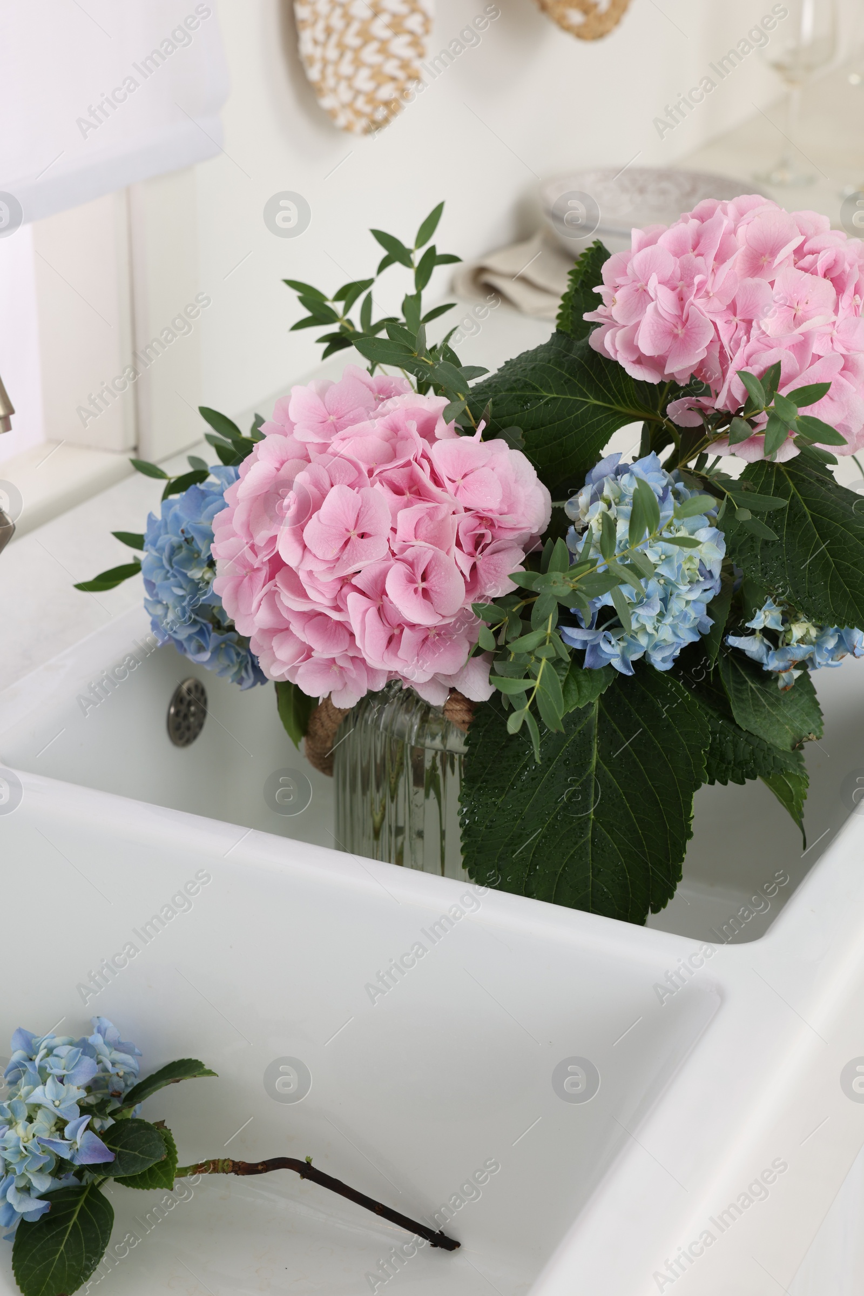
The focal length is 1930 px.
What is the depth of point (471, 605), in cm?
98.6
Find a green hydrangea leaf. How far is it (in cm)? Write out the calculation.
Position in the image: (589, 800)
Endpoints: (468, 870), (706, 727)
Apparent size = sqrt((706 - 468)^2 + (870 - 727)^2) = 278 px
Real size: about 14.9 cm
Depth = focal length * real size / apparent size = 1930 * 14.9 / 278 = 103.4 cm
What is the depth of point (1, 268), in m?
1.554
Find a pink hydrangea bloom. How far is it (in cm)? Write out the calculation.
Position in the image: (373, 539)
Endpoints: (303, 690), (438, 397)
Apparent size = sqrt((438 - 303)^2 + (690 - 397)^2) = 323 px
Real size: about 16.6 cm
Depth = focal length * real size / apparent size = 1930 * 16.6 / 323 = 99.2 cm
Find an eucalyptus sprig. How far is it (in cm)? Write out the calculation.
Position in the image: (397, 327)
Endpoints: (358, 280), (487, 420)
Apparent size = sqrt((487 - 358)^2 + (420 - 280)^2) = 190 px
Real size: about 10.6 cm
Depth = focal length * real size / apparent size = 1930 * 10.6 / 190 = 107.7 cm
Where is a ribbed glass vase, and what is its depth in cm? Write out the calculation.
Position in the image: (400, 781)
Endpoints: (385, 689), (413, 867)
Apparent size = sqrt((413 - 385)^2 + (867 - 689)^2) = 180 px
Real size: about 11.0 cm
Depth = focal length * real size / apparent size = 1930 * 11.0 / 180 = 117.9 cm
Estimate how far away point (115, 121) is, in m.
1.490
